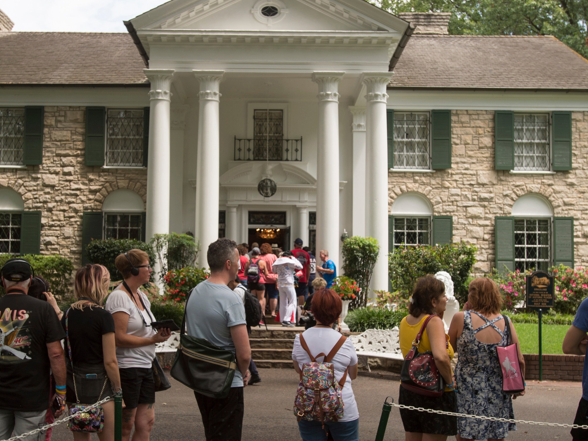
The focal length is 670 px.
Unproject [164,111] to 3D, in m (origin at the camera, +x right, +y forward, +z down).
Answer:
(-3.26, 16.98, -2.73)

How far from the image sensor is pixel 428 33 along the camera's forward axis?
2405 cm

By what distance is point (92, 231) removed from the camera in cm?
1927

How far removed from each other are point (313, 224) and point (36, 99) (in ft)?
29.1

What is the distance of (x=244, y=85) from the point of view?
18651 millimetres

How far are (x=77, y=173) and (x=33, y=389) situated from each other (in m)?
16.0

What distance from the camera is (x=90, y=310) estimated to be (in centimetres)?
462

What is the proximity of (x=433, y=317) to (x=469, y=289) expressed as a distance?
39 cm

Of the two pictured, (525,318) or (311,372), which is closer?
(311,372)

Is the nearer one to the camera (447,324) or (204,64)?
(447,324)

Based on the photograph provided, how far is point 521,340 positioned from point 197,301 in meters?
9.81

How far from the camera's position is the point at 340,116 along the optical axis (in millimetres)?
20107

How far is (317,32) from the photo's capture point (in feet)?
54.8

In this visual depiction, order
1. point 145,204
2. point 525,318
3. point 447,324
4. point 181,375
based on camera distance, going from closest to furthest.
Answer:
point 181,375, point 447,324, point 525,318, point 145,204

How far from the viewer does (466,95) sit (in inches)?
787

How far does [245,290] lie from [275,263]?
3.01 meters

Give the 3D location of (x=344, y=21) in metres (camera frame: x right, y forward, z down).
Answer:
(1.23, 16.97, -4.90)

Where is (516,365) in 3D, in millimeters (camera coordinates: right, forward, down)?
(1592, 4838, 1044)

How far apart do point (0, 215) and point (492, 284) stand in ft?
58.0

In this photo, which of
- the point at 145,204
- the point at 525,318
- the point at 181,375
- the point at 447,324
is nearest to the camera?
the point at 181,375

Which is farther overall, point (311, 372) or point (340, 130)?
point (340, 130)

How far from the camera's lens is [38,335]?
443cm

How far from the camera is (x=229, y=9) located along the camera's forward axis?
1713cm
